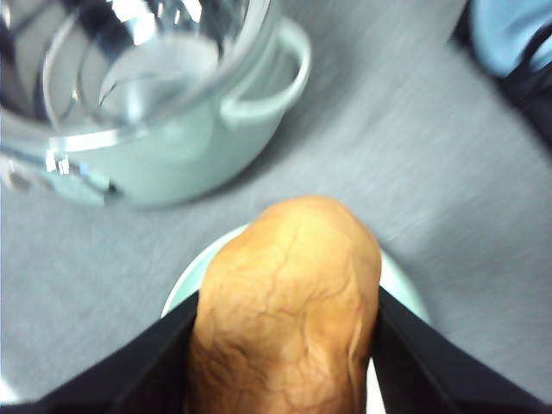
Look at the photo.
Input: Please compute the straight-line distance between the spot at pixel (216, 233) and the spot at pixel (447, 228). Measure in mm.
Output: 195 mm
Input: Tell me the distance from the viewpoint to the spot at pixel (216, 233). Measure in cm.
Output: 34.1 cm
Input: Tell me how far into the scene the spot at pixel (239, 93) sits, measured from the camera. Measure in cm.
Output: 24.3 cm
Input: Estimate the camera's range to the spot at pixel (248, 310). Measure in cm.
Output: 9.2 cm
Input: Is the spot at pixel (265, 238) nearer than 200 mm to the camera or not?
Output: Yes
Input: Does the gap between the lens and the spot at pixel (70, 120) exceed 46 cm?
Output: No
